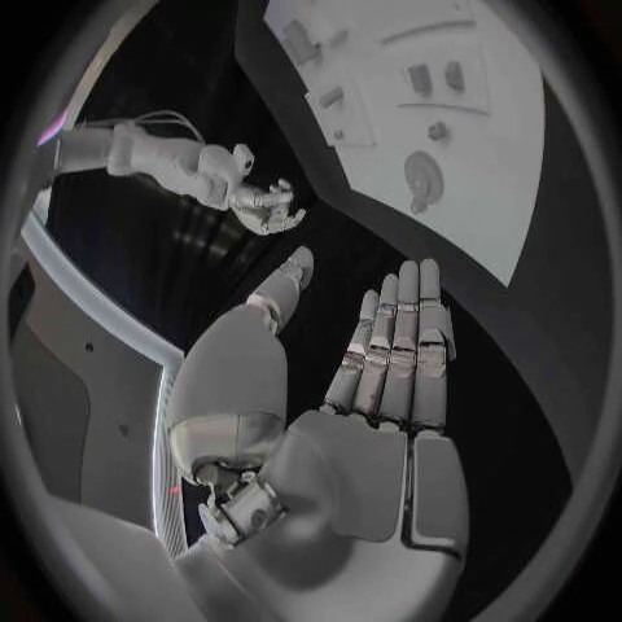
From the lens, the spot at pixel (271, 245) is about 1.372 m away.
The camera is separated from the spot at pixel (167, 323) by 1.255 m.
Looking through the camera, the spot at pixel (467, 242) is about 0.187 m away.
